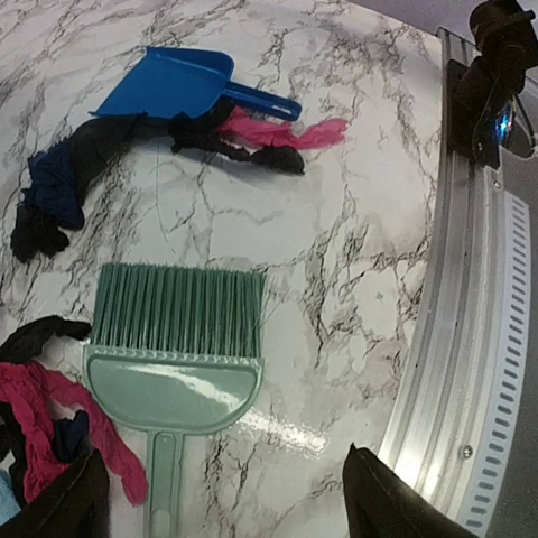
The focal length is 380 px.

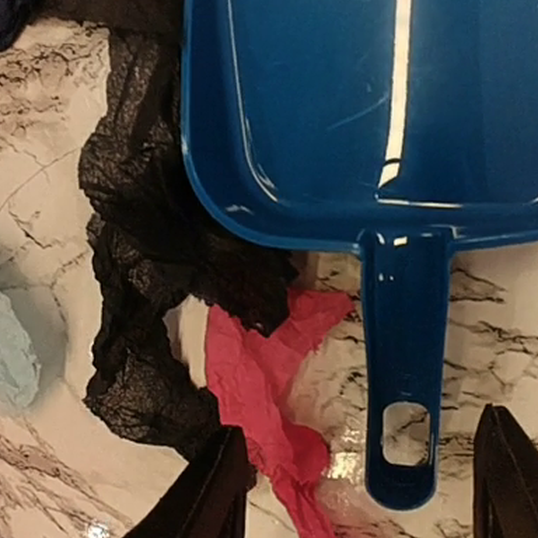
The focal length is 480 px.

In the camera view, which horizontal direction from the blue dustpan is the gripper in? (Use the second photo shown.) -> left
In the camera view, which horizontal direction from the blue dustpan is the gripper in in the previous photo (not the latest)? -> right
